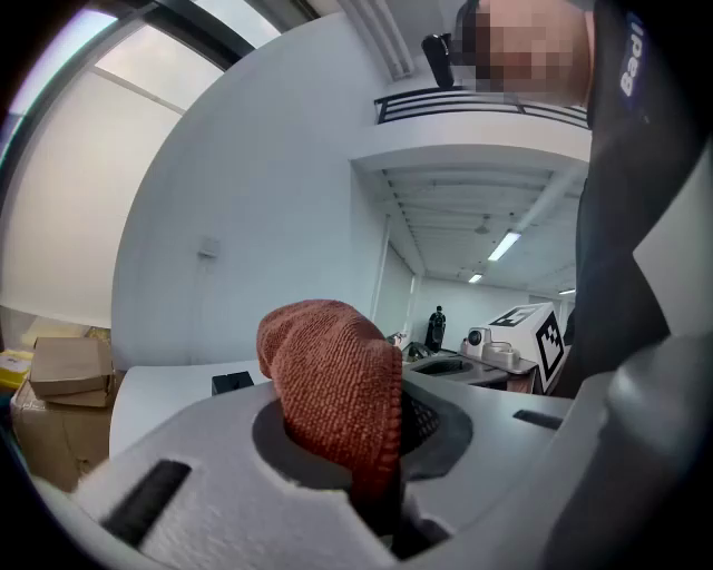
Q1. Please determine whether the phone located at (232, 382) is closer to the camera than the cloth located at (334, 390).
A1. no

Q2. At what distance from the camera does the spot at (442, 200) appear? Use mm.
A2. The depth is 1851 mm.

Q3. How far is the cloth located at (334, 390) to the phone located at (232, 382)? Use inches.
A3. approx 20.6 in

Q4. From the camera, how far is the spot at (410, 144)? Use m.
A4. Somewhere near 1.018 m.

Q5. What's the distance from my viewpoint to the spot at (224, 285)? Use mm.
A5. Approximately 659 mm.

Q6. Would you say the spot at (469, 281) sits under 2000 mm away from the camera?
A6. no

